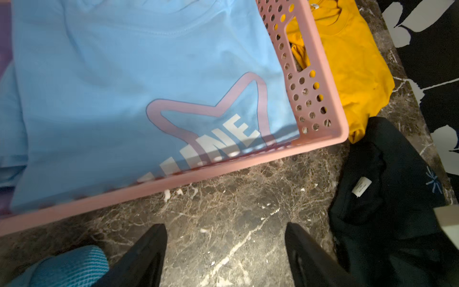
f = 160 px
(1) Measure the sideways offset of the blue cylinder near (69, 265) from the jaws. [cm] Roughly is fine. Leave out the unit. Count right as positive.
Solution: -11
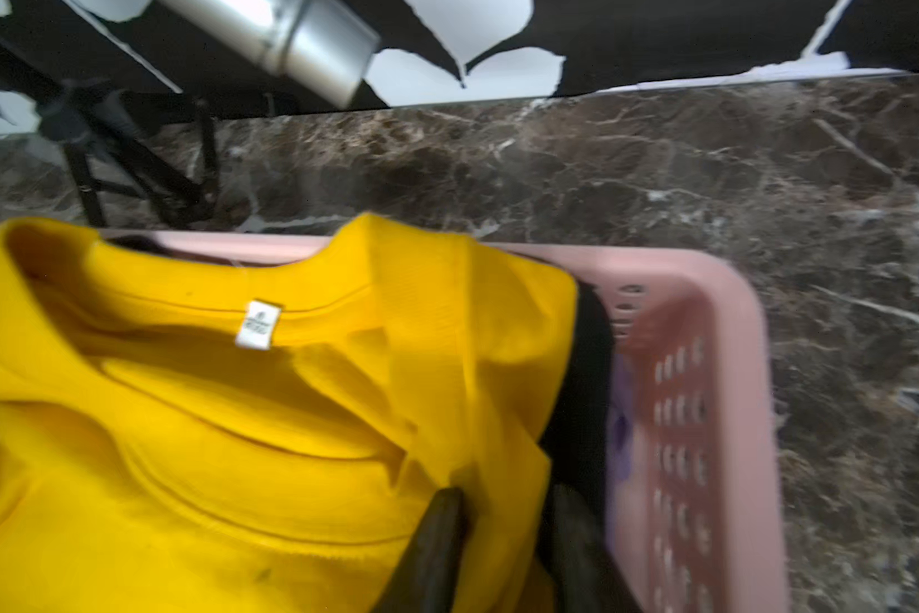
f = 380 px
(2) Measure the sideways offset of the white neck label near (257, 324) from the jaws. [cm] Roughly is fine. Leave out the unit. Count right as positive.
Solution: -9
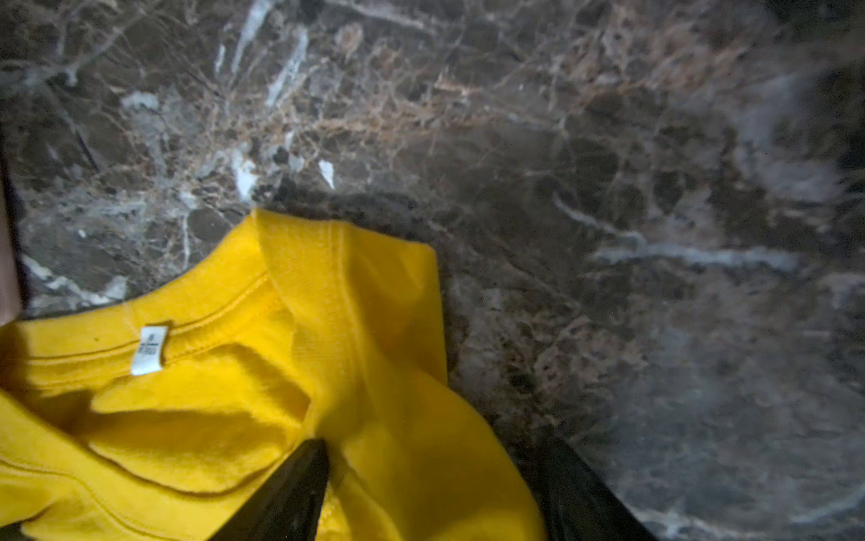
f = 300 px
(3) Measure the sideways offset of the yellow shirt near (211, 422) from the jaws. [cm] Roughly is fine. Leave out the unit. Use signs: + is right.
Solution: -8
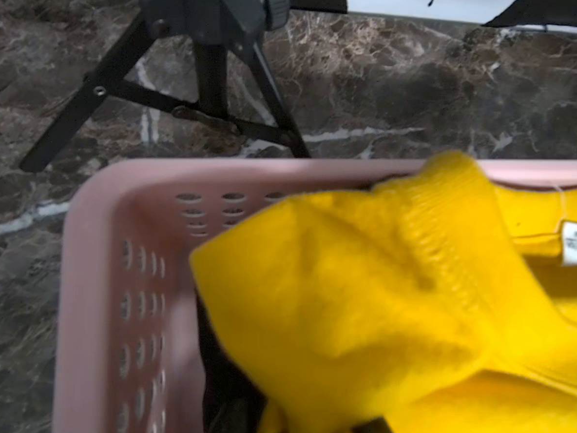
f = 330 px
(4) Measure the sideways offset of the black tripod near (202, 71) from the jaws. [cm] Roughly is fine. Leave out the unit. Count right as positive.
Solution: -4
